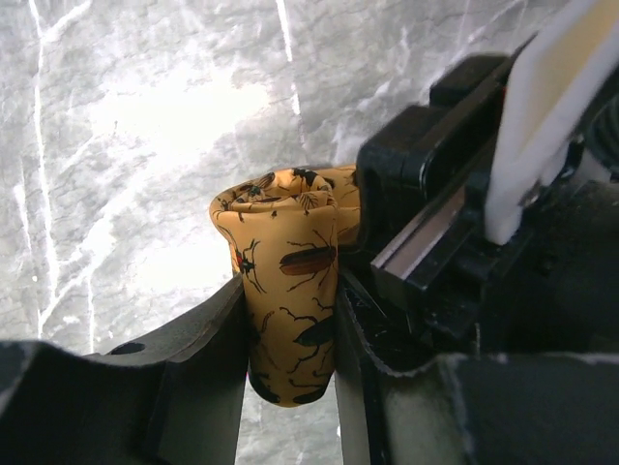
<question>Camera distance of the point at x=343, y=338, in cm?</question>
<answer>Its depth is about 10 centimetres.</answer>
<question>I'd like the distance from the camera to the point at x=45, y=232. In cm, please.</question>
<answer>Roughly 20 centimetres.</answer>
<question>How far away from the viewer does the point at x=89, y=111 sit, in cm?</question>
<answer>18 centimetres, roughly.</answer>
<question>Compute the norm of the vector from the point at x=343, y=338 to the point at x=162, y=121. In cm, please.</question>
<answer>Roughly 14 centimetres.</answer>
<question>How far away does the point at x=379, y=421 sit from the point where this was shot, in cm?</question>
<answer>Its depth is about 6 centimetres.</answer>
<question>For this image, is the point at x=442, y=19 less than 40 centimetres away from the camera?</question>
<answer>Yes</answer>
